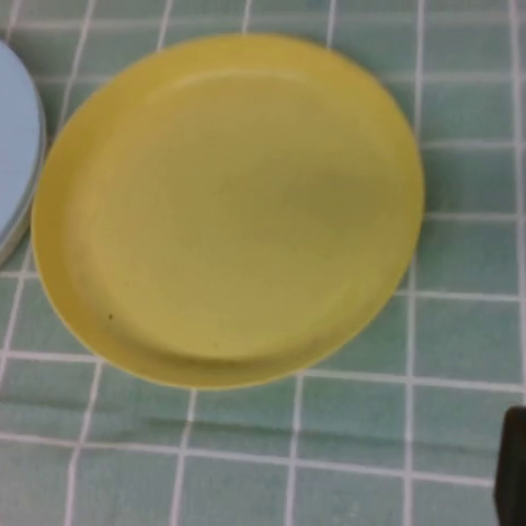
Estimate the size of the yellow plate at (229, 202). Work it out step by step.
Real size ≈ 18.8 cm
Opposite edges: (33, 211), (422, 211)
Apparent size = 422 - 33 = 389 px
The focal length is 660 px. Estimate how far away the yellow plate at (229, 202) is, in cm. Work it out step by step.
Depth = focal length * real size / apparent size = 660 * 18.8 / 389 = 31.9 cm
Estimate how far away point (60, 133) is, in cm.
34.1
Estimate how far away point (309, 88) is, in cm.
35.2
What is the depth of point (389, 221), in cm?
31.7
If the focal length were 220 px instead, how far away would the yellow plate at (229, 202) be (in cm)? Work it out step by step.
Depth = focal length * real size / apparent size = 220 * 18.8 / 389 = 10.6 cm
